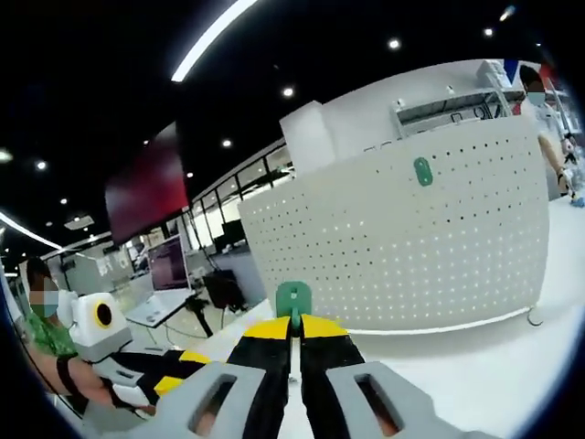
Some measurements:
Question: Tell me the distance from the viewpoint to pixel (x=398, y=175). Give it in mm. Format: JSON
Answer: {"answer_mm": 274}

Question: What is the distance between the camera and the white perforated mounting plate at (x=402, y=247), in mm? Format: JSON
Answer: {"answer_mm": 297}

